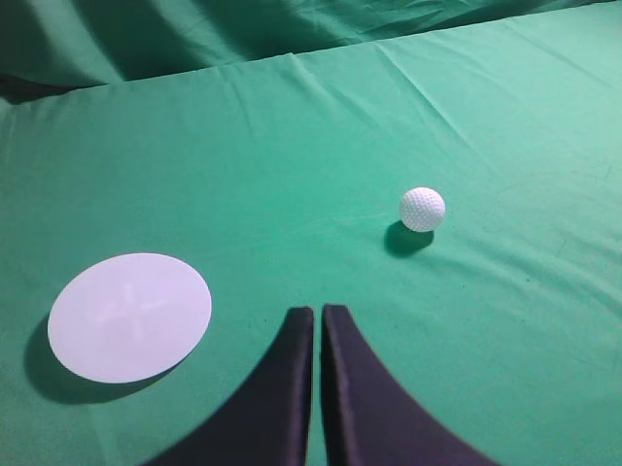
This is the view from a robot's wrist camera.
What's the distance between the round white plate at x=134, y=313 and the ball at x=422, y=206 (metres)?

approximately 0.249 metres

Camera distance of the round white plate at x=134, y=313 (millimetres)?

approximately 373 millimetres

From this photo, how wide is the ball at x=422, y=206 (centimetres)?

approximately 3.8 centimetres

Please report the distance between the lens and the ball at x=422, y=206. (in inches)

approximately 16.1 inches

